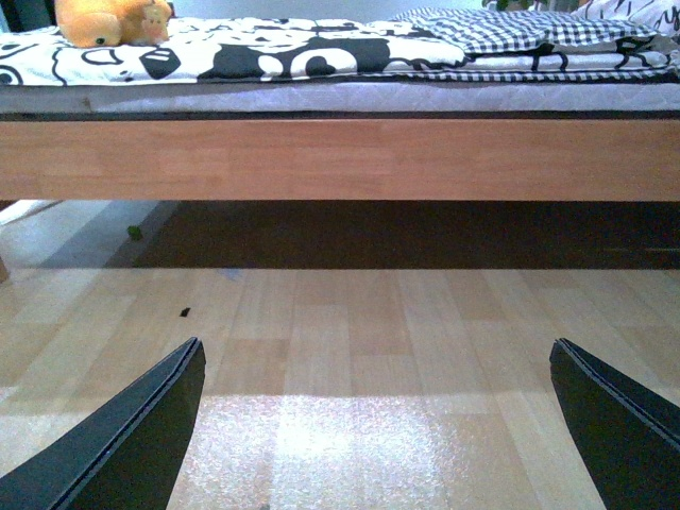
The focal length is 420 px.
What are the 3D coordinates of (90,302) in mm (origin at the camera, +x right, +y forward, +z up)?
(-591, 996, -101)

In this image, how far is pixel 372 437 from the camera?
2.223 feet

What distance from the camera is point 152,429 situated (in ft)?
0.254

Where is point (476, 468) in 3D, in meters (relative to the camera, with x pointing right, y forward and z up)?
(0.202, 0.621, -0.308)

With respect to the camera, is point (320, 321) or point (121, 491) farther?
point (320, 321)

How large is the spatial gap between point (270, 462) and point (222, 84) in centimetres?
66.2

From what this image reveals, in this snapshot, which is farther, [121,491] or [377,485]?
[377,485]

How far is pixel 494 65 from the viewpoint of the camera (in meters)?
0.792

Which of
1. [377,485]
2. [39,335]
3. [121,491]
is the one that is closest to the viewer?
[121,491]

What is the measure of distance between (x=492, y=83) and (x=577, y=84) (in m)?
0.162

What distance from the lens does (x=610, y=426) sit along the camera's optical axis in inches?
3.23

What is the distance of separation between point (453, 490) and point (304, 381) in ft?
1.033

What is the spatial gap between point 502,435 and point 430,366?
0.613ft

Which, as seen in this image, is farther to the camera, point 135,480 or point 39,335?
point 39,335

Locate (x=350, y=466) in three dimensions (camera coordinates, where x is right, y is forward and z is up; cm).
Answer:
(1.5, 63.0, -31.0)

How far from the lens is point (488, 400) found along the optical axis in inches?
29.33

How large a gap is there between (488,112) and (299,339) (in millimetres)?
592

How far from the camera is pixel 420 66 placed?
2.568 ft

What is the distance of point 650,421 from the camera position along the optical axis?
0.242ft

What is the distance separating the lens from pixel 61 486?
0.061 meters

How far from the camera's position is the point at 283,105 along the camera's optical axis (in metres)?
0.800

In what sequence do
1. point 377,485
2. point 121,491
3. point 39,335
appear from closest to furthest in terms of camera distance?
point 121,491 → point 377,485 → point 39,335

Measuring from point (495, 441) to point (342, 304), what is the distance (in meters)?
0.443
